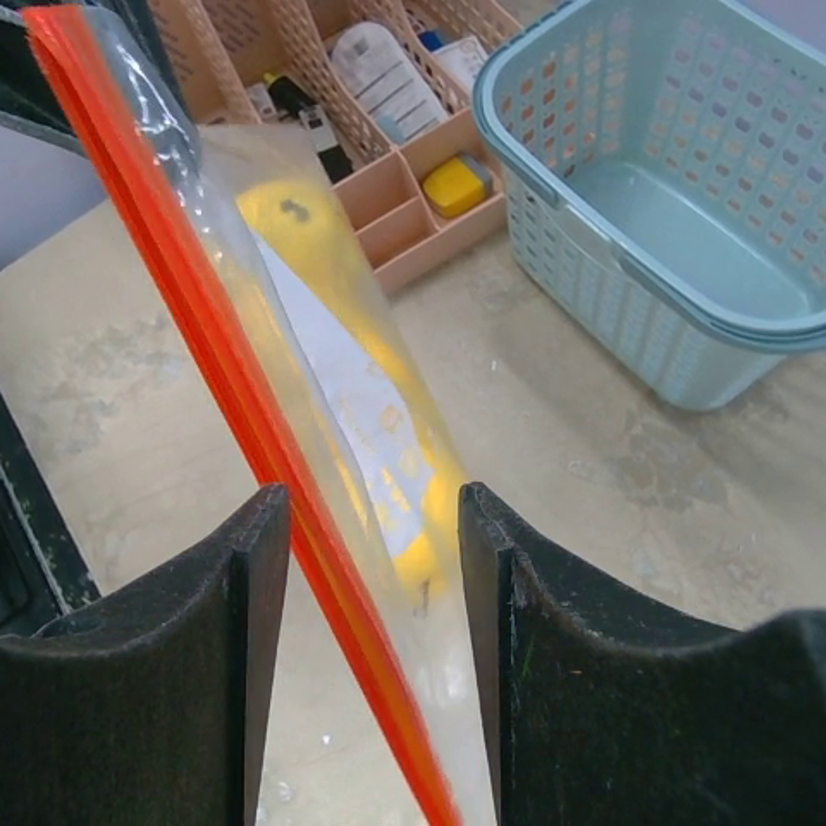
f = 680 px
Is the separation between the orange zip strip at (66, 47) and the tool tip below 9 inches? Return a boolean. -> true
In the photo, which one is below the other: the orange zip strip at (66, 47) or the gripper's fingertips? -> the gripper's fingertips
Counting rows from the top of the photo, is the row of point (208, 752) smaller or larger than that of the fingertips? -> larger
